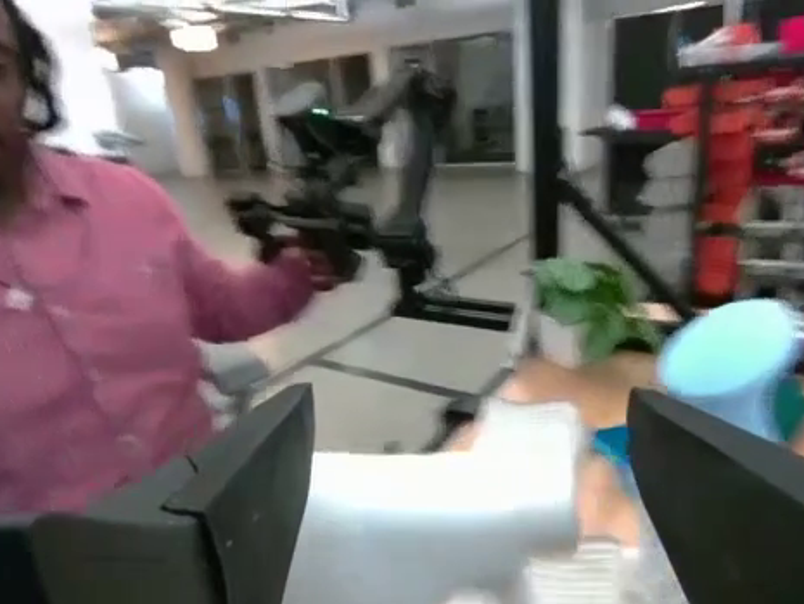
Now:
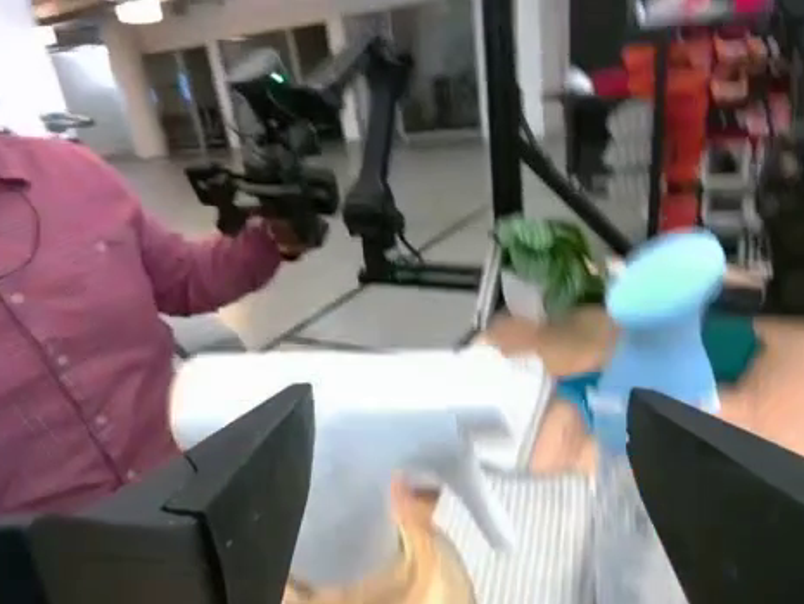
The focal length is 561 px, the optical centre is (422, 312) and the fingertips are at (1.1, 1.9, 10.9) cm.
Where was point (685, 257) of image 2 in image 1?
[754, 325]
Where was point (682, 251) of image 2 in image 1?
[749, 318]
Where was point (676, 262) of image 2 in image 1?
[744, 330]
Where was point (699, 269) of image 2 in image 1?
[769, 339]
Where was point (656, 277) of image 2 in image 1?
[721, 345]
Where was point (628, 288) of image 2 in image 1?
[689, 352]
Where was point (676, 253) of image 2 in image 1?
[743, 320]
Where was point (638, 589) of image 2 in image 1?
out of view
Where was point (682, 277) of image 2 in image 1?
[749, 347]
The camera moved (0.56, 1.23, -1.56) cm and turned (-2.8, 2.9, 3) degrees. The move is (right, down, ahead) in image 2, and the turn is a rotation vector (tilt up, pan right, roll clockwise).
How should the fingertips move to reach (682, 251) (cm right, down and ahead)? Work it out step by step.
Same point in image 1: (749, 318)
Lens distortion: small
Without the rotation = (749, 318) rotated by (2.8, -2.9, -3) degrees = (712, 275)
Shift in x = 712 - 682 = 30 px
Pixels from centre = 712 - 422 = 290 px
Depth = (focal length · move right - pixels from centre · move ahead) / shift = (561 · 0.56 - 290 · (-1.56)) / 30 = (314.16 - (-452.4)) / 30 = 766.56 / 30 = 25.6 cm
Right of the camera = (x - centre x) · depth / focal length = (682 - 422) · 25.6 / 561 = 11.9 cm
Down from the camera = (y - centre y) · depth / focal length = (251 - 312) · 25.6 / 561 = -2.8 cm
Offset = (right, down, depth) - fingertips = (11.9, -2.8, 25.6) - (1.1, 1.9, 10.9) = (10.8, -4.7, 14.7) cm
Between the fingers? no
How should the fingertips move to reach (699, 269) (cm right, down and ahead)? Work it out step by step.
Same point in image 1: (769, 339)
Lens distortion: small
Without the rotation = (769, 339) rotated by (2.8, -2.9, -3) degrees = (731, 294)
Shift in x = 731 - 699 = 32 px
Pixels from centre = 731 - 422 = 309 px
Depth = (focal length · move right - pixels from centre · move ahead) / shift = (561 · 0.56 - 309 · (-1.56)) / 32 = (314.16 - (-482.04)) / 32 = 796.2 / 32 = 24.9 cm
Right of the camera = (x - centre x) · depth / focal length = (699 - 422) · 24.9 / 561 = 12.3 cm
Down from the camera = (y - centre y) · depth / focal length = (269 - 312) · 24.9 / 561 = -1.9 cm
Offset = (right, down, depth) - fingertips = (12.3, -1.9, 24.9) - (1.1, 1.9, 10.9) = (11.2, -3.8, 14.0) cm
Between the fingers? no
